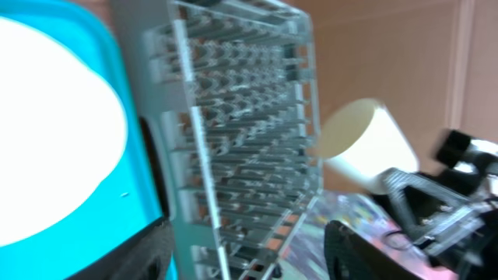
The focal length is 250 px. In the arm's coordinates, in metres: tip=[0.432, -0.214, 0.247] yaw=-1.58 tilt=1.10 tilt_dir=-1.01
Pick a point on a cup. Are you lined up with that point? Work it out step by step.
Cup: at (363, 147)
Spot straight below the gripper: (12, 182)
Error right in the image ≈ 0.170 m
Error up in the image ≈ 0.035 m
Image right, in the arm's axes = (cos(yaw), sin(yaw)) = (cos(-1.58), sin(-1.58)) = (-0.009, -1.000)
Image up, in the arm's axes = (-sin(yaw), cos(yaw)) = (1.000, -0.009)
Move = error right × image right + error up × image up = 0.170 × (-0.009, -1.000) + 0.035 × (1.000, -0.009) = (0.033, -0.170) m
New position = tip + move = (0.432, -0.214) + (0.033, -0.170) = (0.465, -0.384) m
Length of the move = √(0.033² + (-0.170)²) = 0.173 m
Lined up (within 0.02 m)? 0.173 ≥ 0.02, so no
